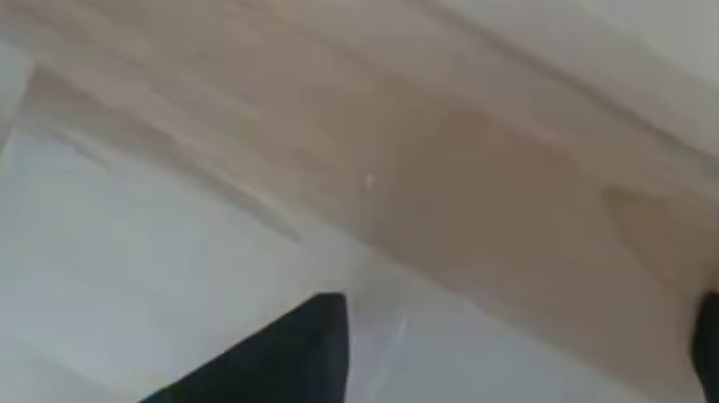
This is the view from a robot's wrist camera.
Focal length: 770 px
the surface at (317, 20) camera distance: 110 millimetres
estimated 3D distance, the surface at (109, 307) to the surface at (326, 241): 40 millimetres
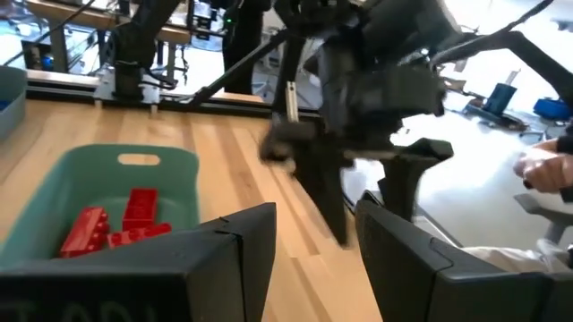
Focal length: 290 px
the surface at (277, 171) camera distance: 552 millimetres
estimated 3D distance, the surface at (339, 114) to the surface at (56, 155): 443 millimetres
